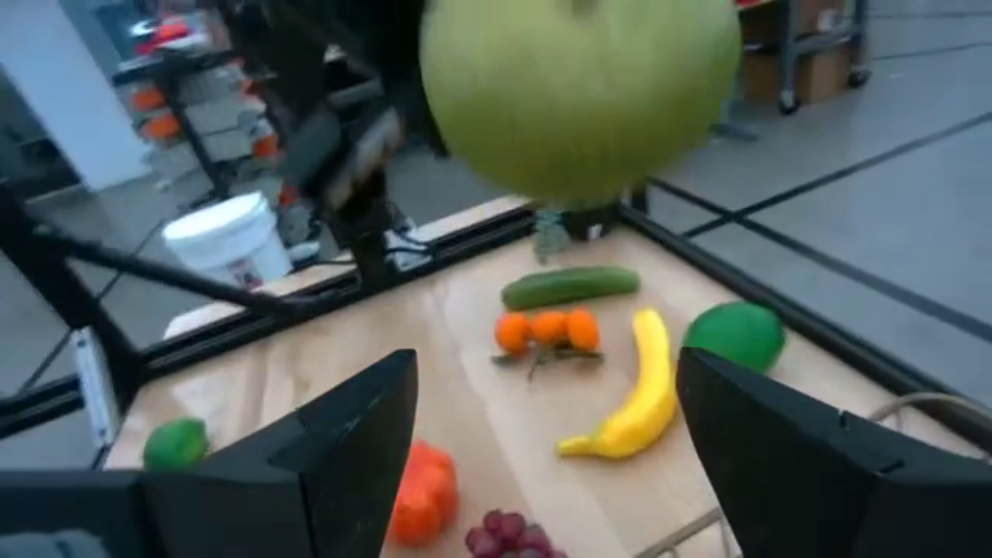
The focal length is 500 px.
Which of the green pear at (577, 86) or the green fruit at (735, 330) would a right-to-left scan of the image pass over first?
[1] the green pear
[2] the green fruit
-> [2]
Which way would a fan aimed from the green fruit at (735, 330) at the green pear at (577, 86) push the air, right or left as seen by the camera?
[1] right
[2] left
-> [2]
If the green fruit at (735, 330) and the green pear at (577, 86) swapped places, would the green fruit at (735, 330) look bigger to the camera afterward?
[1] yes
[2] no
-> [1]
